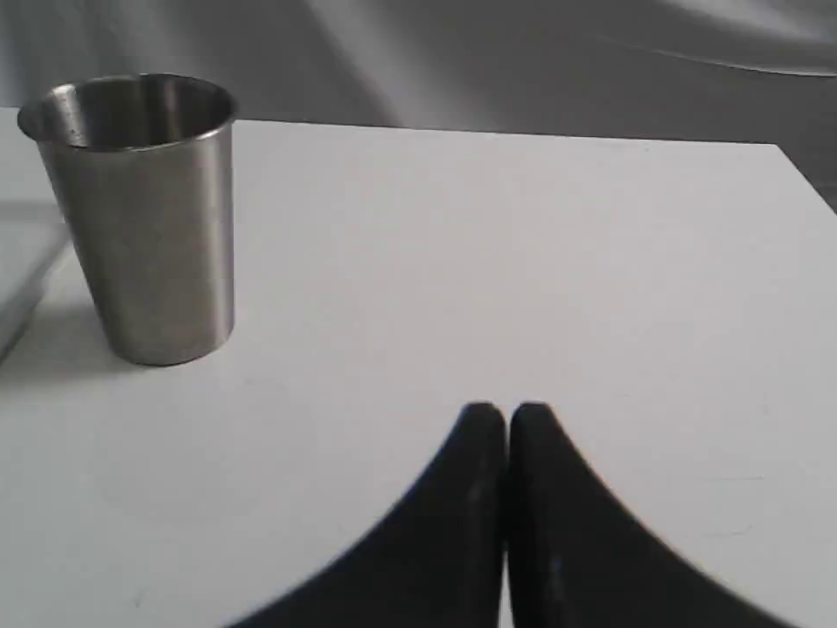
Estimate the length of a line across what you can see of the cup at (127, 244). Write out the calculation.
Real span ≈ 13.4 cm
Edge pixels: (127, 76), (127, 359)
Apparent span = 359 - 76 = 283 px
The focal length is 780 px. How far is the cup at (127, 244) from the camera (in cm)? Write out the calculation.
Distance from the camera = focal length · real span / apparent span = 780 · 13.4 / 283 = 36.9 cm
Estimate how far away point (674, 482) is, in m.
0.356
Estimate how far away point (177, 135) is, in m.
0.378
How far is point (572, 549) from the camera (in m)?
0.078
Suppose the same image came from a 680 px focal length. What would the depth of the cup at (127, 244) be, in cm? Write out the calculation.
Distance from the camera = focal length · real span / apparent span = 680 · 13.4 / 283 = 32.2 cm
